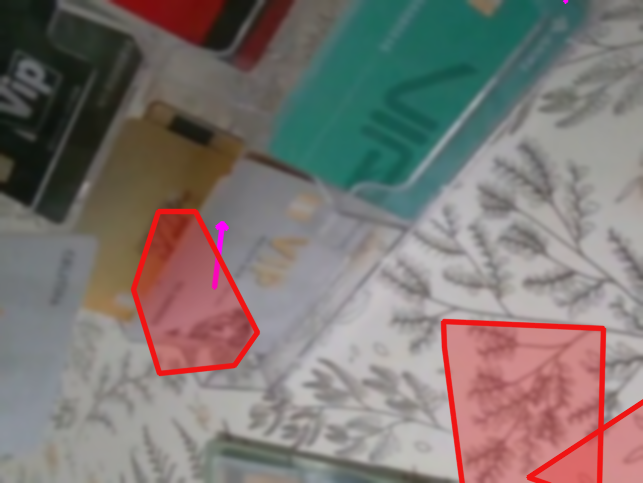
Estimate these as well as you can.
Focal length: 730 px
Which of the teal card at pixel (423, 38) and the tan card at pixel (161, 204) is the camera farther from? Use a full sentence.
Between the tan card at pixel (161, 204) and the teal card at pixel (423, 38), the one that lies farther from the camera is the tan card.
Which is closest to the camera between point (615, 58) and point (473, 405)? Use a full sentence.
Of point (615, 58) and point (473, 405), the one in front from the camera's view is point (615, 58).
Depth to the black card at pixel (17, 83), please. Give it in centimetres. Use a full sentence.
Seen from the camera, the black card at pixel (17, 83) lies at a depth of 25.9 cm.
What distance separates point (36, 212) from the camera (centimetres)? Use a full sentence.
The camera is separated from point (36, 212) by 28.7 cm.
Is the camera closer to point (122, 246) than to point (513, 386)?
No
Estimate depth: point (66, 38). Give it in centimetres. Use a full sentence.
The camera sees point (66, 38) at a depth of 24.7 cm.
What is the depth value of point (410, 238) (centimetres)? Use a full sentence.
The image puts point (410, 238) at a depth of 24.7 cm.
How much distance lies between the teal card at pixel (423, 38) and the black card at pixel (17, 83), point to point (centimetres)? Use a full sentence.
The black card at pixel (17, 83) lies at a distance from the teal card at pixel (423, 38) of about 13.9 cm.
